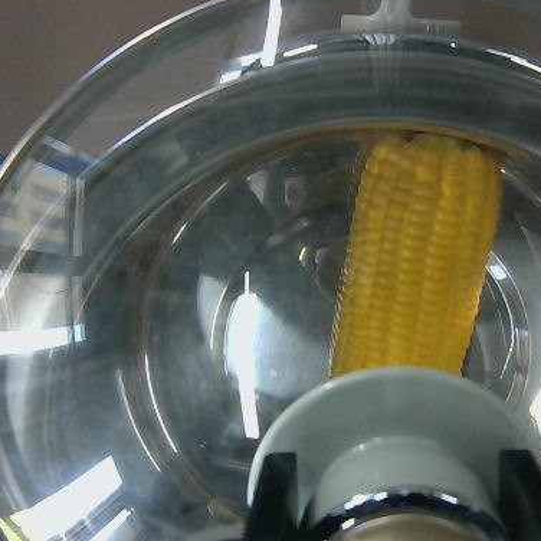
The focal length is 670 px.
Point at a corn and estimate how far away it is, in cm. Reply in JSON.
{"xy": [432, 190], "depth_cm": 21.4}
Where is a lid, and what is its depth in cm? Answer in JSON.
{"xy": [140, 312], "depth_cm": 24.1}
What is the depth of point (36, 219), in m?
0.18
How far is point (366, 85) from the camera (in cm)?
19.4
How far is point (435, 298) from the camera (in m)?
0.22
